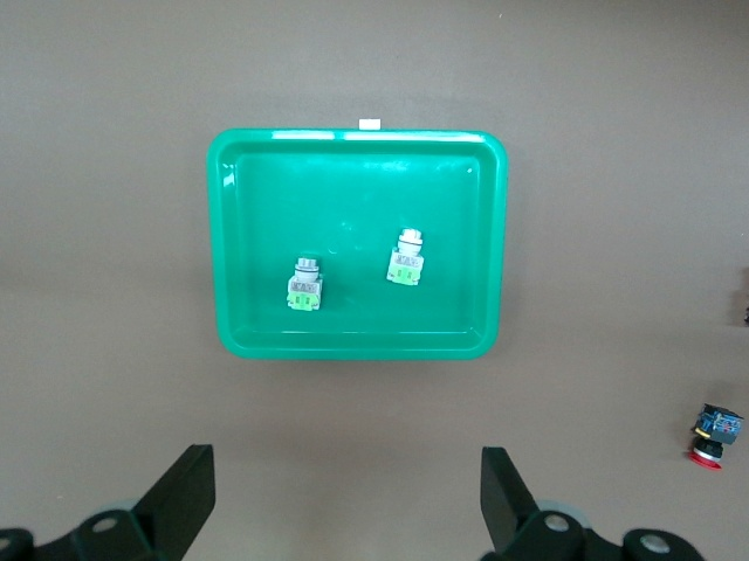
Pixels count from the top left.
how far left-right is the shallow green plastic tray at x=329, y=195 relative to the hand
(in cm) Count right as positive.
-4.8
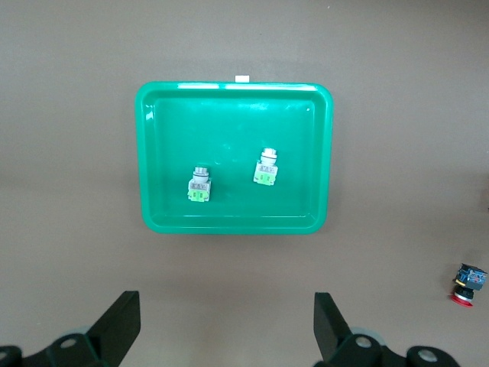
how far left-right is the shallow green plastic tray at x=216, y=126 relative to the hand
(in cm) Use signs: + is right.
-4.4
